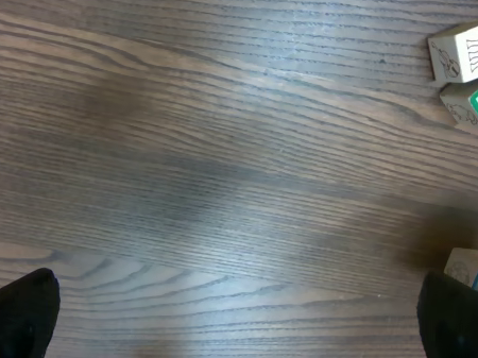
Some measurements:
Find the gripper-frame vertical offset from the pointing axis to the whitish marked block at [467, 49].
up: 45 millimetres

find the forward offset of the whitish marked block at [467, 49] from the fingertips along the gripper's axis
146 millimetres

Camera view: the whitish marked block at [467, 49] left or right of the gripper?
right

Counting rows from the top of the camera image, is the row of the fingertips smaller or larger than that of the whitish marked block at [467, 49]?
larger

